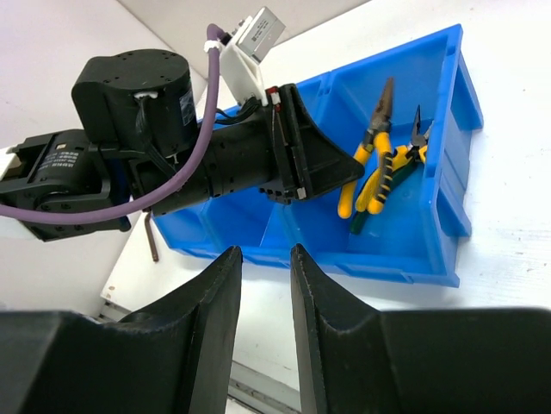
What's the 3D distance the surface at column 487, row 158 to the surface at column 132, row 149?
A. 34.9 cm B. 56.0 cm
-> A
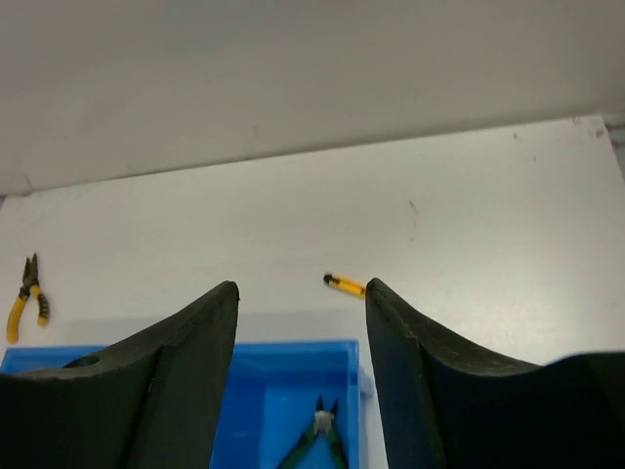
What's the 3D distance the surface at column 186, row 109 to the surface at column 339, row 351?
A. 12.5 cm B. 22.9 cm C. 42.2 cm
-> C
